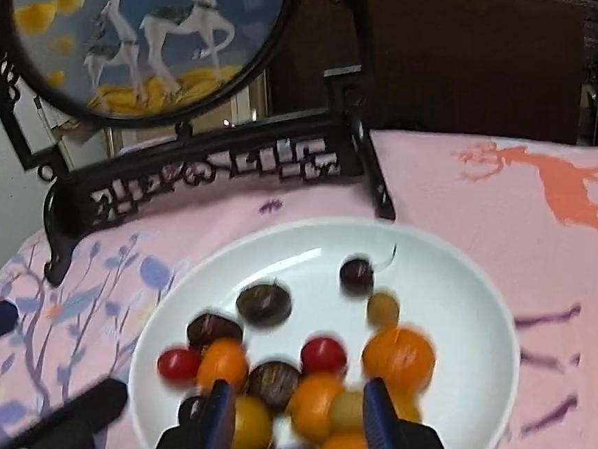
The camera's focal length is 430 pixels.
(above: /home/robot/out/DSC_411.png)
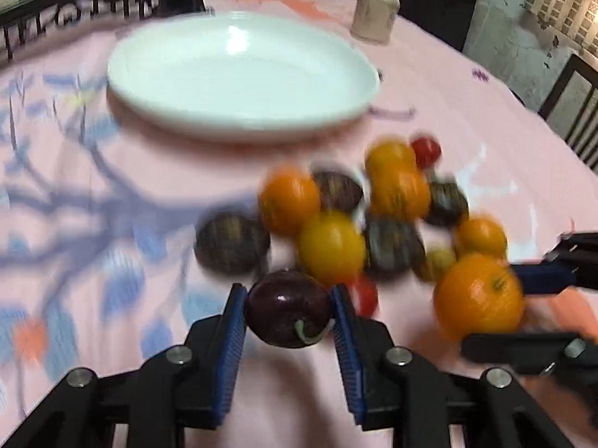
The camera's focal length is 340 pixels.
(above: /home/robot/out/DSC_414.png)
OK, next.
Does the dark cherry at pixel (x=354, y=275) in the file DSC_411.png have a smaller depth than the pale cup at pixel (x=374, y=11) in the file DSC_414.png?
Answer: yes
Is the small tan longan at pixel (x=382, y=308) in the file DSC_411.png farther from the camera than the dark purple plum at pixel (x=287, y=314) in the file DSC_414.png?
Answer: yes
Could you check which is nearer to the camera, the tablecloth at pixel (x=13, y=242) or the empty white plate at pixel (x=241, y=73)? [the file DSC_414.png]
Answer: the tablecloth
